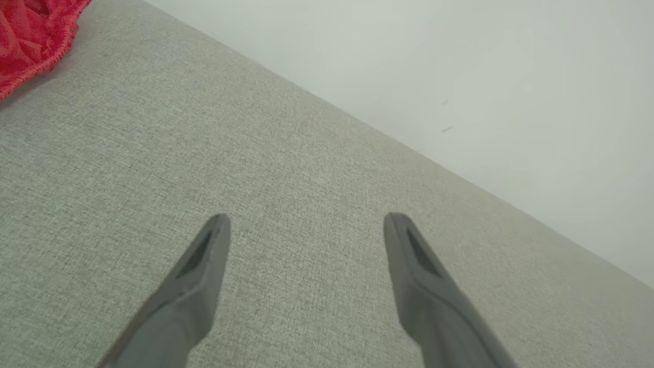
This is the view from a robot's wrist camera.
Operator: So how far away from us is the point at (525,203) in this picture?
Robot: 73 centimetres
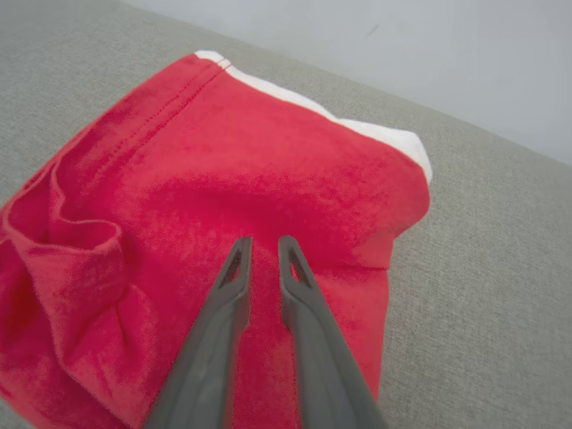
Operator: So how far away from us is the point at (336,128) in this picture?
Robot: 14 centimetres
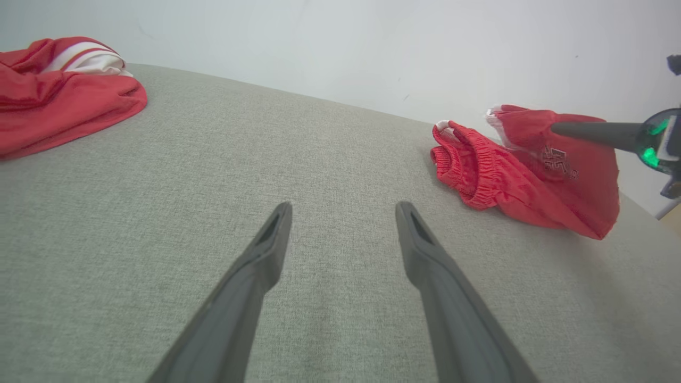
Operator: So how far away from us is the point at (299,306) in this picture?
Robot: 18 centimetres
